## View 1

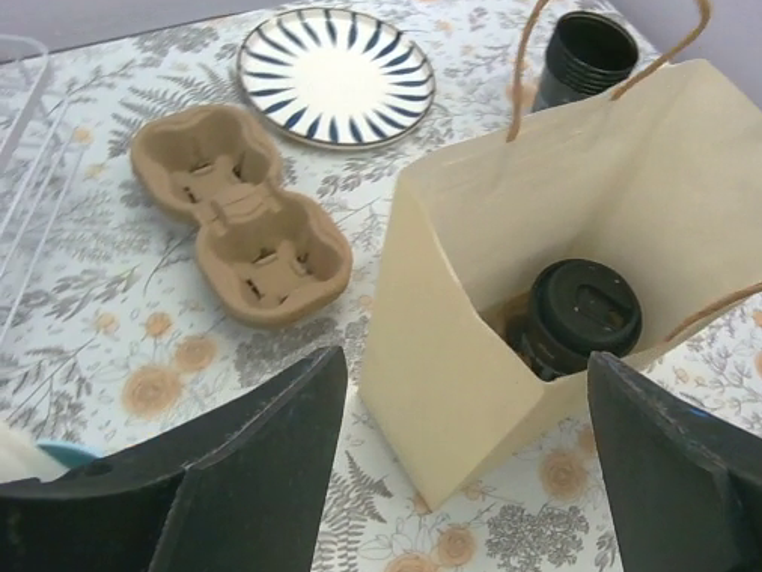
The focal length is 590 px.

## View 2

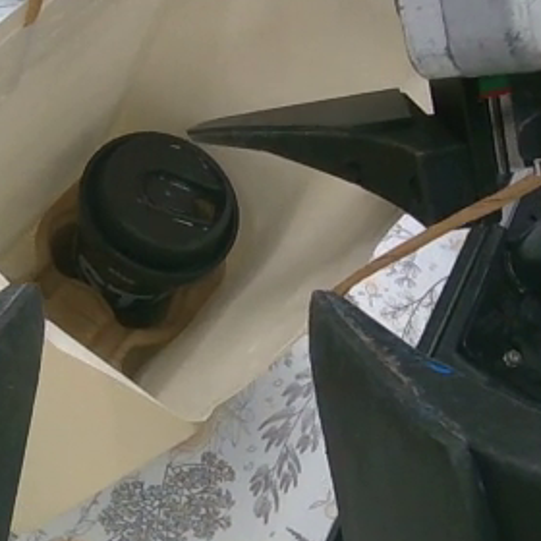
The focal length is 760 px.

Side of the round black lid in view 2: left.
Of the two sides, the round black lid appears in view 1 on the right.
